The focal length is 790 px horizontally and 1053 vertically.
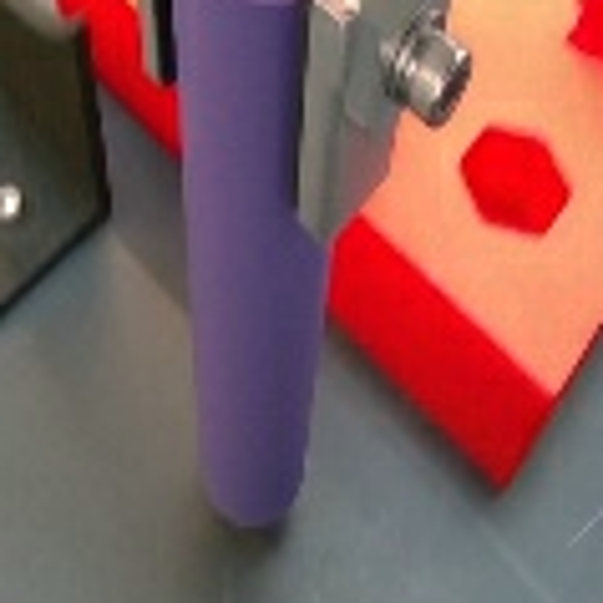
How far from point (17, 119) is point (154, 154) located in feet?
0.19

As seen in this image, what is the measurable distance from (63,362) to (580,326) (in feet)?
0.56

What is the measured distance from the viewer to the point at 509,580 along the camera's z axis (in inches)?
10.19

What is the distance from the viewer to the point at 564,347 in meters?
0.24

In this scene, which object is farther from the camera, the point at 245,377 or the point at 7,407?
the point at 7,407

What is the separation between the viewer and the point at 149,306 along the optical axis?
28.9 cm

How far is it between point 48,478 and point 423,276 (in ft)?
0.43

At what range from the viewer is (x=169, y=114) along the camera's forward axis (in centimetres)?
30.5

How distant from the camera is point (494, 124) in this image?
27.2 cm

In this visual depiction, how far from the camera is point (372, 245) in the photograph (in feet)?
0.84

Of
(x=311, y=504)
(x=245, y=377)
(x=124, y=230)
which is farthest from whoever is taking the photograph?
(x=124, y=230)

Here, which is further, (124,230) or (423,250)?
(124,230)

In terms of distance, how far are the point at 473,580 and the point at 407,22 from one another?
17.3cm

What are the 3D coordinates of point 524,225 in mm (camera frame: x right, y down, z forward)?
(79, -21, 290)

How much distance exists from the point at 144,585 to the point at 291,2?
166 millimetres

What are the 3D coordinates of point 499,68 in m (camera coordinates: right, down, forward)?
(0.069, -0.062, 0.283)

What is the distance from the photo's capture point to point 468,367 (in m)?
0.25

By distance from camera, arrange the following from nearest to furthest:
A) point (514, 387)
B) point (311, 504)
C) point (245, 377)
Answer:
point (245, 377)
point (514, 387)
point (311, 504)

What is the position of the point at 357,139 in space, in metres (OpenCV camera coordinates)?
(0.010, -0.021, 0.139)

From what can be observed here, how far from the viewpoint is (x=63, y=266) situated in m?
0.29

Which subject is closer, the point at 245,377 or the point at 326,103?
the point at 326,103

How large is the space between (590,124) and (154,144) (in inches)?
6.48

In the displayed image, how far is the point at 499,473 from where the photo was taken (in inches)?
10.47
